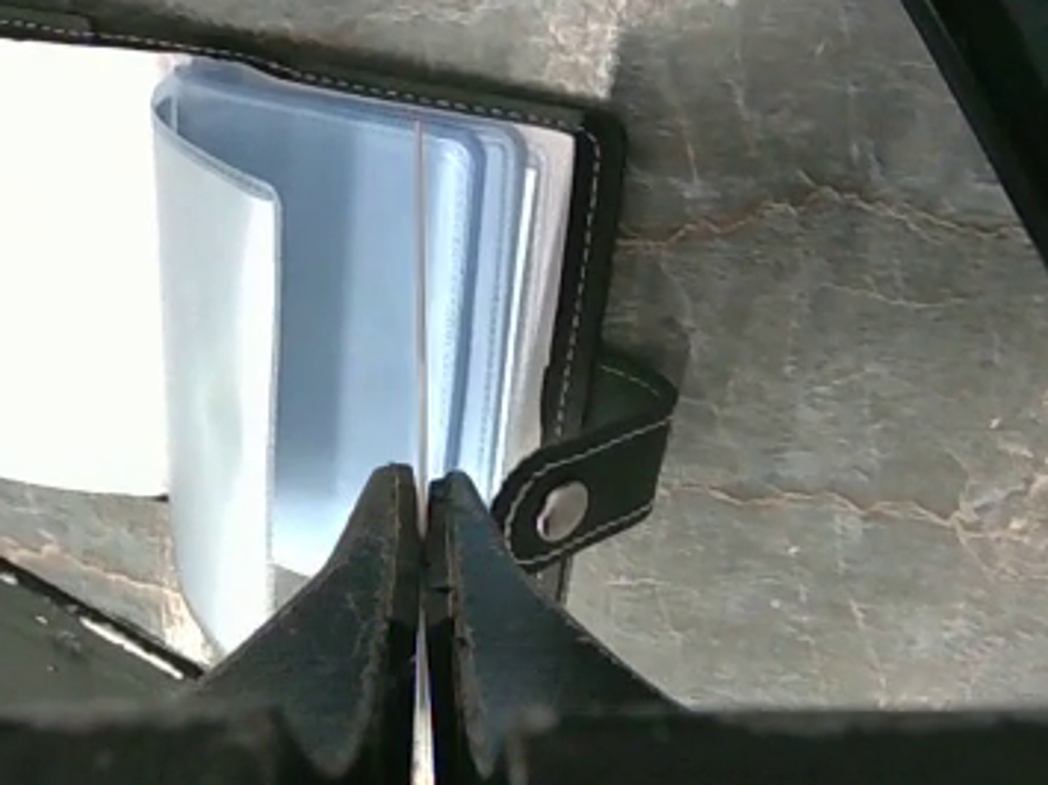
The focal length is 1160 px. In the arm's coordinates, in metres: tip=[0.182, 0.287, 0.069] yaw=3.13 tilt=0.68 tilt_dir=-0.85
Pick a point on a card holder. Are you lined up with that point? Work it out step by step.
Card holder: at (491, 178)
Spot straight below the gripper: (566, 362)
Gap right in the image ≈ -0.011 m
Gap up in the image ≈ 0.031 m
Image right, in the arm's axes = (cos(yaw), sin(yaw)) = (cos(3.13), sin(3.13)) = (-1.000, 0.012)
Image up, in the arm's axes = (-sin(yaw), cos(yaw)) = (-0.012, -1.000)
Move = gap right × image right + gap up × image up = -0.011 × (-1.000, 0.012) + 0.031 × (-0.012, -1.000) = (0.011, -0.031) m
Target = tip + move = (0.182, 0.287) + (0.011, -0.031) = (0.193, 0.256) m
Length of the move = √(0.011² + (-0.031)²) = 0.033 m
Lined up (within 0.02 m)? 0.033 ≥ 0.02, so no
